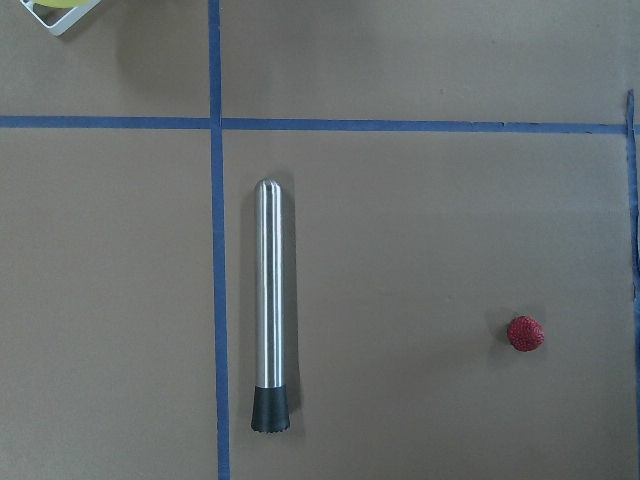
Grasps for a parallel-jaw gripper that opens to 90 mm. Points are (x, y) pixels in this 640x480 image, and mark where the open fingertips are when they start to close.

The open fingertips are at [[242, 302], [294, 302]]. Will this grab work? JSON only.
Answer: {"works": true}

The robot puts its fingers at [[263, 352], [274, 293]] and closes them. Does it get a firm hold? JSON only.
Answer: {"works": false, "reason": "too_narrow"}

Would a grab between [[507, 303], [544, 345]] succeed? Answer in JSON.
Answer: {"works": true}

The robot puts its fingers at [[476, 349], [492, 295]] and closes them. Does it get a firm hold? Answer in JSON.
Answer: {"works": false, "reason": "misses"}

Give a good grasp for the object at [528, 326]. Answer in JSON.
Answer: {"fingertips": [[510, 359], [525, 305]]}

